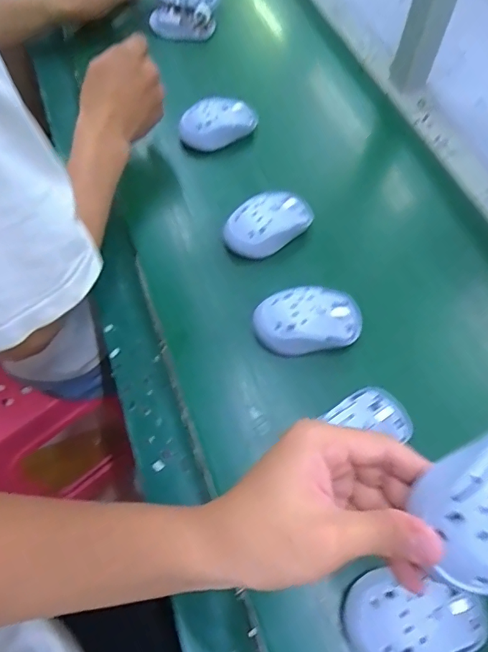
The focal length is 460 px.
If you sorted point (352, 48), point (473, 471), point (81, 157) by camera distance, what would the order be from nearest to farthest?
point (473, 471), point (81, 157), point (352, 48)

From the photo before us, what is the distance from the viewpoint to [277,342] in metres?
0.44

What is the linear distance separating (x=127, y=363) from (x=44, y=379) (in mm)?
256

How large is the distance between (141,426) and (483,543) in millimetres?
285

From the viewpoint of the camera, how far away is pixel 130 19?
2.350ft

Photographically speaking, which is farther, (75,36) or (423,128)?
(75,36)

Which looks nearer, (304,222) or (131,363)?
(131,363)

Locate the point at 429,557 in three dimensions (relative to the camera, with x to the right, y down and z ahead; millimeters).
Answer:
(87, 109, 216)

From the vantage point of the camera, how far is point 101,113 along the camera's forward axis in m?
0.47

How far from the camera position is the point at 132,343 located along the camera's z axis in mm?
452

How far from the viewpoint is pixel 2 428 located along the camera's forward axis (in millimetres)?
695

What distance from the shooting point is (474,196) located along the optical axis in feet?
1.78

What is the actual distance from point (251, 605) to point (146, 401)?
18.8cm

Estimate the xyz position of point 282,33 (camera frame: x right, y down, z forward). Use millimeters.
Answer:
(59, -439, 693)

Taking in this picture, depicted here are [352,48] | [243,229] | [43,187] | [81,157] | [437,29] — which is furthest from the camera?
[352,48]

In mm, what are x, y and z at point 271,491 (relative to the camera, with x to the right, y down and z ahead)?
(14, 88, 246)

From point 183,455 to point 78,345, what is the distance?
0.884ft

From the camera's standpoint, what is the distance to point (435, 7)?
53.1 cm

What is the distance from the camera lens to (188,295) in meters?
0.50

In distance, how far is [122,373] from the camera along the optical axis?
17.33 inches

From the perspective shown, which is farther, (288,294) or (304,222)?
(304,222)

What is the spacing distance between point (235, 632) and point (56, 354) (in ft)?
1.31

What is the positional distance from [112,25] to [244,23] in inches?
7.94
